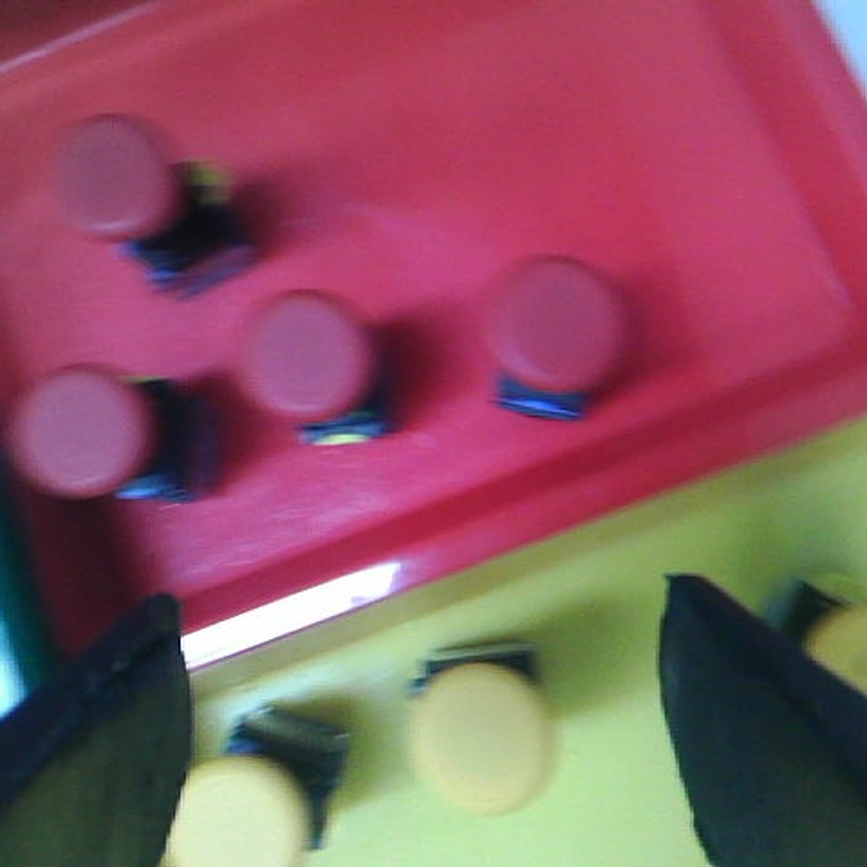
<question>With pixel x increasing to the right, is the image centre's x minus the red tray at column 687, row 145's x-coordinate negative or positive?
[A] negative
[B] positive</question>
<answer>[A]</answer>
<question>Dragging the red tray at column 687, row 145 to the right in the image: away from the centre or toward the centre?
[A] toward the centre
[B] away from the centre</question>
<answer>[B]</answer>
